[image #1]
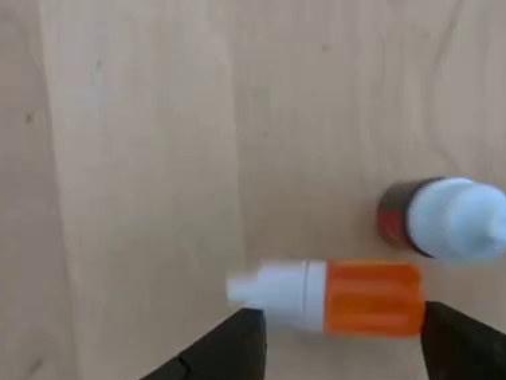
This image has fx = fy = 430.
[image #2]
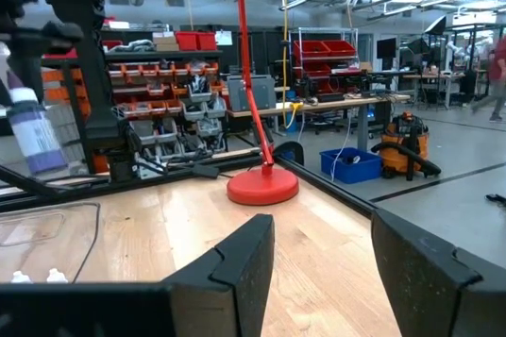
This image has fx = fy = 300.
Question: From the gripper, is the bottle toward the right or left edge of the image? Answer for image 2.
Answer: left

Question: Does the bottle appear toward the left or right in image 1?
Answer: right

